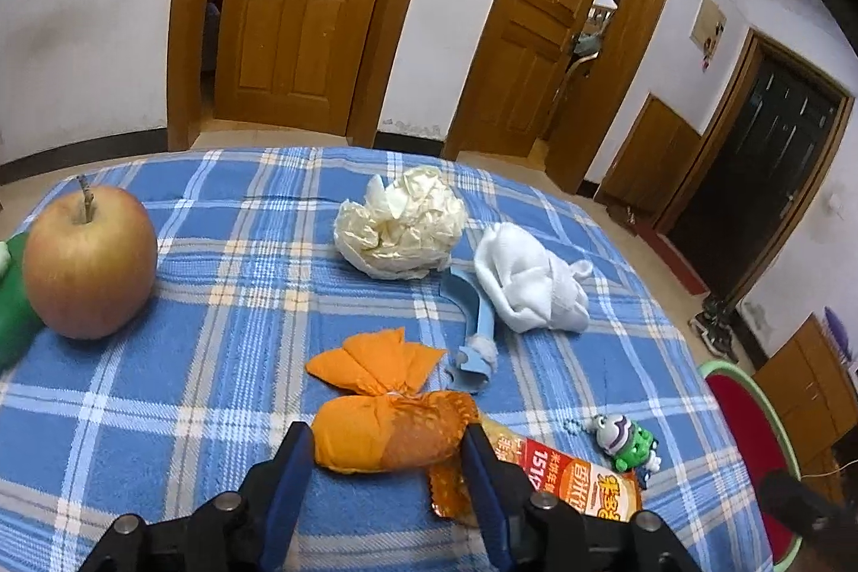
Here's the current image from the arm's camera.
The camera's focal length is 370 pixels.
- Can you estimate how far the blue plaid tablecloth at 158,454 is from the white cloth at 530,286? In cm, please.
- approx 17.4 cm
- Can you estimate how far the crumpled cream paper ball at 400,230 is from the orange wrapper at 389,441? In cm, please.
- approx 10.1 cm
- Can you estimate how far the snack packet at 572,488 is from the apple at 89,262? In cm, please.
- approx 19.9 cm
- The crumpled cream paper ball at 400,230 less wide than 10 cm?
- yes
